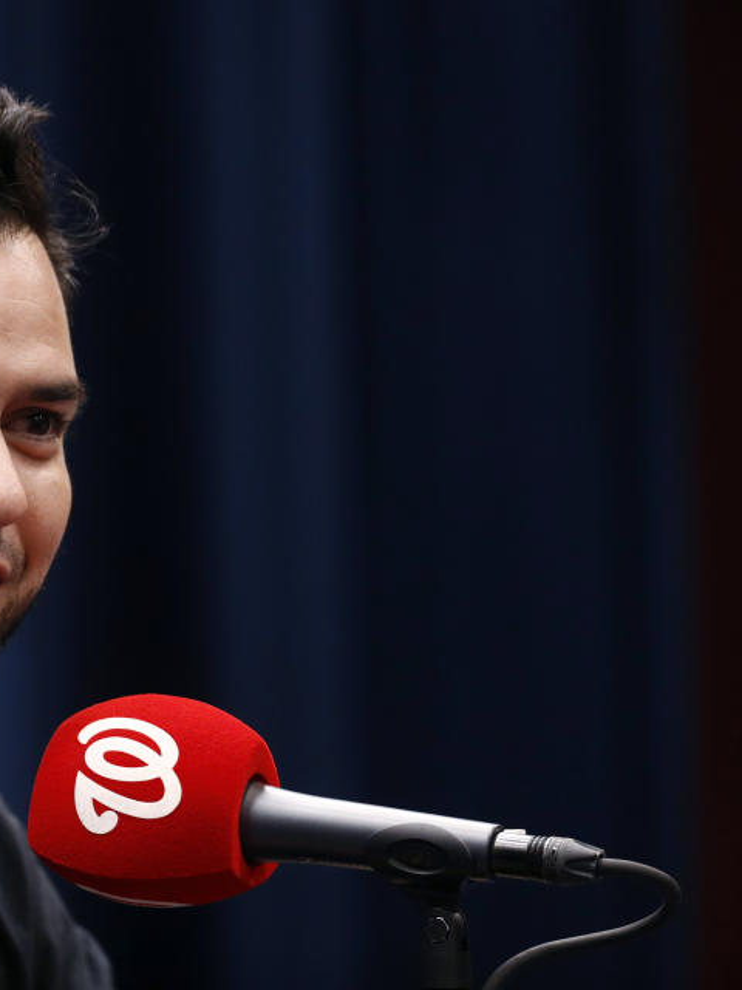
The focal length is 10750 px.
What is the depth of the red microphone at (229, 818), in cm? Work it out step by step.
Opposite edges: (32, 850), (602, 850)
Actual size parallel to the image plane: about 18.5 cm
Apparent size = 602 - 32 = 570 px
Distance from the camera = focal length * actual size / apparent size = 10750 * 18.5 / 570 = 348.9 cm
